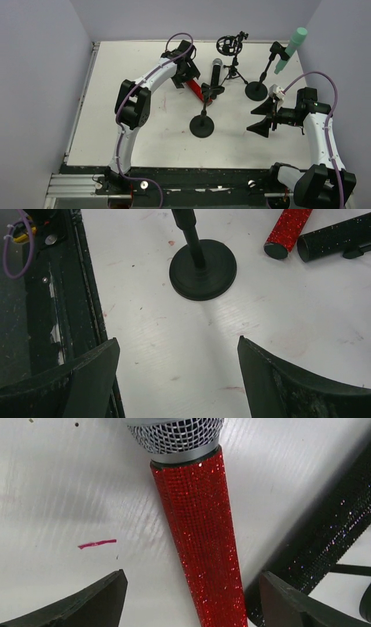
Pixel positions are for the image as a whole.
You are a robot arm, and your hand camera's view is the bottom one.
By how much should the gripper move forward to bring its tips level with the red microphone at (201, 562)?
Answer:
2.1 cm
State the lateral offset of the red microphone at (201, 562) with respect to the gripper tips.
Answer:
right by 0.5 cm
